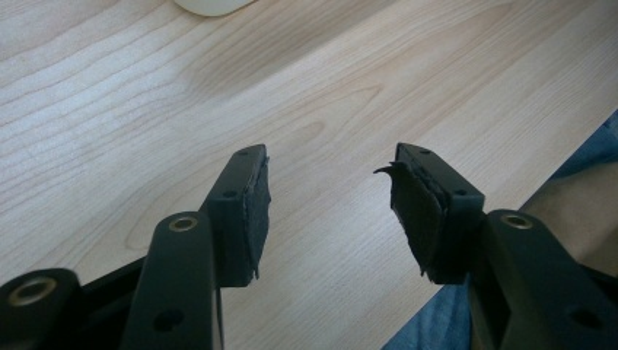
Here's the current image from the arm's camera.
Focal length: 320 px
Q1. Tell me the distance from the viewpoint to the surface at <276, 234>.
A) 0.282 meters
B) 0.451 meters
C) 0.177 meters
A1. C)

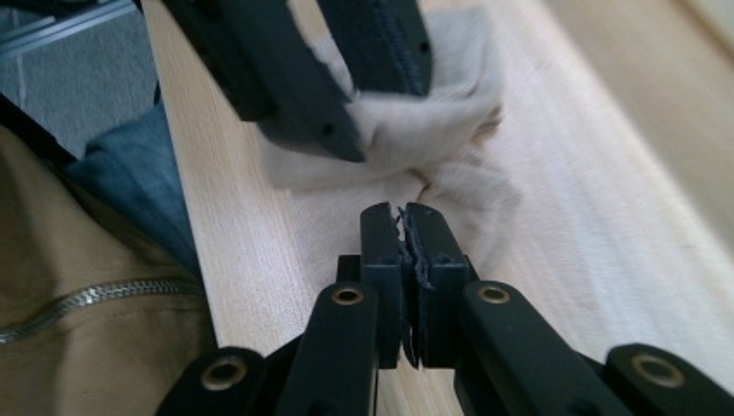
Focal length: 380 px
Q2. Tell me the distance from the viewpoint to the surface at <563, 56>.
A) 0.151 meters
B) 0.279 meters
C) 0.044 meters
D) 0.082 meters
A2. A)

